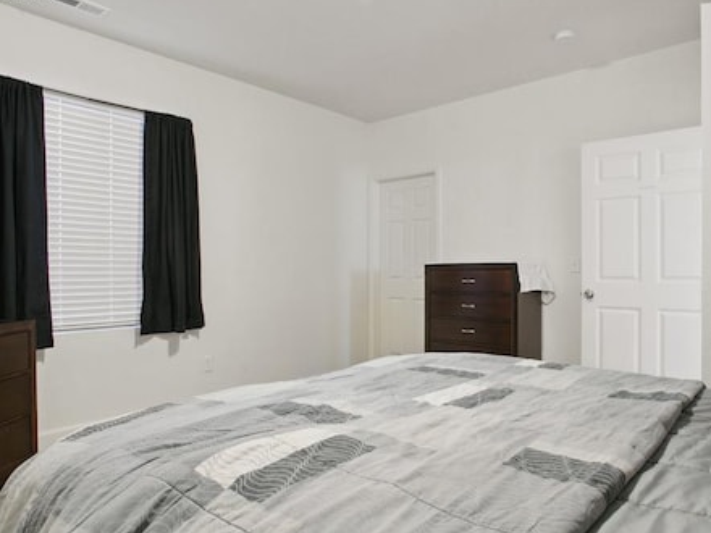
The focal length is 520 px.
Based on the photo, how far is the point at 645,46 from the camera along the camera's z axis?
344 cm

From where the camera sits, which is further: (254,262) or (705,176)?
(254,262)

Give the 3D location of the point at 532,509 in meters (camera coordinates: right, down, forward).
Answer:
(0.27, 0.37, 0.75)

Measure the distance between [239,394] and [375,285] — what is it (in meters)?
3.82

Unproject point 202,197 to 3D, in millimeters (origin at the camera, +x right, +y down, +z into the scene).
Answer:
(-1150, -516, 4031)

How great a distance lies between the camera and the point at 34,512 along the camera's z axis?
1.00m

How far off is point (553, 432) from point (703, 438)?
13.1 inches

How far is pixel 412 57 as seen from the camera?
3.68m

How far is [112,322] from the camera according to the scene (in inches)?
140

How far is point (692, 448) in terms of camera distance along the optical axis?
104 centimetres

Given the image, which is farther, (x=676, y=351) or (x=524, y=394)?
(x=676, y=351)

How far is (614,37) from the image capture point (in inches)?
131

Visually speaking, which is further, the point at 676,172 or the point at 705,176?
the point at 676,172

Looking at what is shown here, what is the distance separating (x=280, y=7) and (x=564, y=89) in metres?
2.25

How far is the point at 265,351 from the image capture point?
4389 mm

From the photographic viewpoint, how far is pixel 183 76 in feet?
12.8

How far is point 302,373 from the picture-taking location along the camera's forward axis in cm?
469

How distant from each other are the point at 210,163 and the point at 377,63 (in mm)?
1470

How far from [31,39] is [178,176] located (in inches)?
44.0

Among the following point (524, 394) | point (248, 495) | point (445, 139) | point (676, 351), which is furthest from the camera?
point (445, 139)

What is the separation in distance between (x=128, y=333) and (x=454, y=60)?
2.97 meters

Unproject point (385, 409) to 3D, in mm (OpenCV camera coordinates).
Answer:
(81, 377, 1344)

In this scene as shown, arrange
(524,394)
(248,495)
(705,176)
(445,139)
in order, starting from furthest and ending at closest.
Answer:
(445,139) > (705,176) > (524,394) > (248,495)
